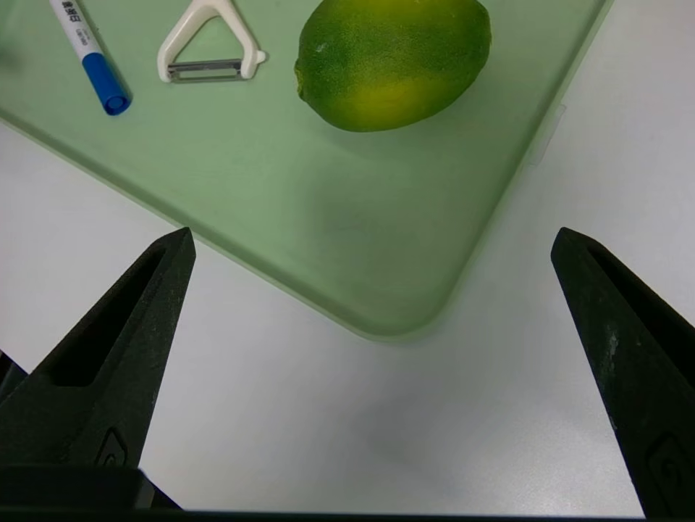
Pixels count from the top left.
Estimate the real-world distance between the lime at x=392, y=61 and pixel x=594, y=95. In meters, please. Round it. Approx. 0.10 metres.
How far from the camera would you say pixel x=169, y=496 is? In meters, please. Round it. Approx. 0.27 metres.
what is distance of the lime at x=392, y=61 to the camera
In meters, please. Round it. Approx. 0.19 metres.
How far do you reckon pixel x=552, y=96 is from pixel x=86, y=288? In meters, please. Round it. Approx. 0.29 metres.
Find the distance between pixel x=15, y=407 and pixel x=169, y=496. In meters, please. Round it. Approx. 0.24 metres.
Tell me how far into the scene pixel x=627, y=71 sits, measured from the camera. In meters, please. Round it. Approx. 0.22 metres.
